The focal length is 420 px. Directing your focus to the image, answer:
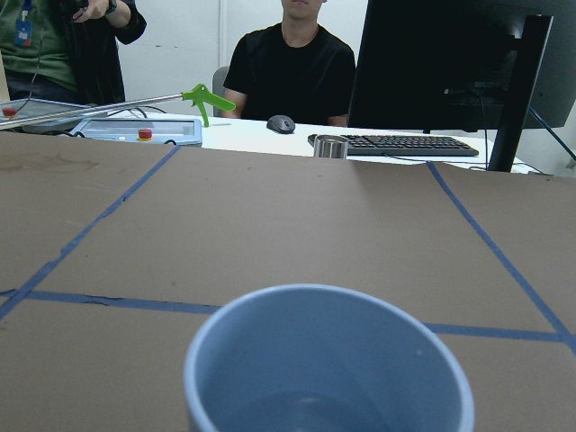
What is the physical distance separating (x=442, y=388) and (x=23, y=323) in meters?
0.269

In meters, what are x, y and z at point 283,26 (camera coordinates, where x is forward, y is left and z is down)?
(1.481, 0.022, -0.669)

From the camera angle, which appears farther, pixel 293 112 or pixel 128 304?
pixel 293 112

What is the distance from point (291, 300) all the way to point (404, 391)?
48 mm

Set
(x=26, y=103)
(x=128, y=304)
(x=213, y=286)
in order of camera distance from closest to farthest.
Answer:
(x=128, y=304) → (x=213, y=286) → (x=26, y=103)

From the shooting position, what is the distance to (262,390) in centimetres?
15.7

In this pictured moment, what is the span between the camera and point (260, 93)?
4.930 ft

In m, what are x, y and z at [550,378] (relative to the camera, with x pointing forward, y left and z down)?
(0.265, -0.167, 0.105)

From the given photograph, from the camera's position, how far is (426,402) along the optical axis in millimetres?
130

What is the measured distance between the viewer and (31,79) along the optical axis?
1477 millimetres

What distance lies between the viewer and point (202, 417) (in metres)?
0.109

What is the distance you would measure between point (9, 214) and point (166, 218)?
6.02 inches

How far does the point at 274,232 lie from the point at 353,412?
0.273 meters

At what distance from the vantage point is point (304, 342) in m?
0.153

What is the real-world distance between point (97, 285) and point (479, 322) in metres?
0.291

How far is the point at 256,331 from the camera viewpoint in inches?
5.71

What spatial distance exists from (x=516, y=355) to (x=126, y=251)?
1.039 ft

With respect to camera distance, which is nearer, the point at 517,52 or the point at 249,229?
the point at 249,229

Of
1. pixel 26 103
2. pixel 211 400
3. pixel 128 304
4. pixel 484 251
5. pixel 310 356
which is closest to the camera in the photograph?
pixel 211 400

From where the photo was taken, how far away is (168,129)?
104.8cm

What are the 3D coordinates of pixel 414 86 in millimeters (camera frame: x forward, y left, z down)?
(718, -216, -221)

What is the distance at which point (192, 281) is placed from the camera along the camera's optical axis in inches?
13.14

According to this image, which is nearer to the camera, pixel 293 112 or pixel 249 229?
pixel 249 229
